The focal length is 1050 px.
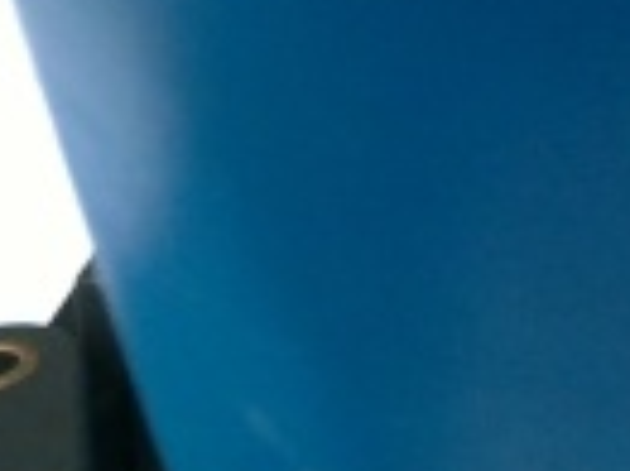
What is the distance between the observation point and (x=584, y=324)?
47 millimetres

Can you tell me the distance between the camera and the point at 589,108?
1.57 inches

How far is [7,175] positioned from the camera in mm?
211

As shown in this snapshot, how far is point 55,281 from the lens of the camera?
0.634 feet

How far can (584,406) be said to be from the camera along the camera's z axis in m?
0.051

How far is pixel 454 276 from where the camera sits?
0.047 m

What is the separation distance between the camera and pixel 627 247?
0.044 meters

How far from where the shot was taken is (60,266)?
0.195m

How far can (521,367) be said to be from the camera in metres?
0.050
